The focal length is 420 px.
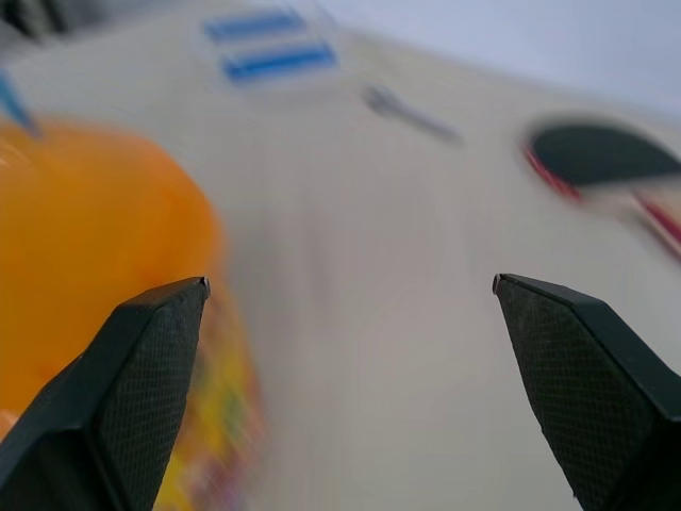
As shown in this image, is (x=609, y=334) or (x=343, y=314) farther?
(x=343, y=314)

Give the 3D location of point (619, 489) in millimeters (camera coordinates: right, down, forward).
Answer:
(43, 35, 62)

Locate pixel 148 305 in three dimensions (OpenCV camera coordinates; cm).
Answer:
(-3.4, 0.9, 7.7)

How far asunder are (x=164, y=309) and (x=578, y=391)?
7.4 cm

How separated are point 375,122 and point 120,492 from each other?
397 mm

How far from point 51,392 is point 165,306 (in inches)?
0.90

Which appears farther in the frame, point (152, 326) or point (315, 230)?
point (315, 230)

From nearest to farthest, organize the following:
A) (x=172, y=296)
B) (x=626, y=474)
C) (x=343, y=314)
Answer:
(x=626, y=474), (x=172, y=296), (x=343, y=314)

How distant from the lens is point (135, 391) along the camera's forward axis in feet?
0.214

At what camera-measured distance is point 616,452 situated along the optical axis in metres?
0.062

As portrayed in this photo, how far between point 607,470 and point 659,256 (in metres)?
0.290

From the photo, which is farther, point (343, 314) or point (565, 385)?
point (343, 314)

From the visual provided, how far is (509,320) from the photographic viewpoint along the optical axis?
0.099m

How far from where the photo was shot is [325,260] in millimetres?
290

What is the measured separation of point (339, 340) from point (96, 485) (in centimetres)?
19.1

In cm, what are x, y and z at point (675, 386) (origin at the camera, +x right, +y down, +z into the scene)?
(4.8, 1.9, 5.9)

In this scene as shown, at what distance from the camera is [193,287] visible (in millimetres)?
95

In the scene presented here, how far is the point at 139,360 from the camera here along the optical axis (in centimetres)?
6.7

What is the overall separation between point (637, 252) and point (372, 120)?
25.2 cm

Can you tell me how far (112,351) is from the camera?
0.212 feet

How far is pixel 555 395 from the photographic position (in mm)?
77

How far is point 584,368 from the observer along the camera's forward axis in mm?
69

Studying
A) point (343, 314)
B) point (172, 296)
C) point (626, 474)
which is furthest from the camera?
point (343, 314)
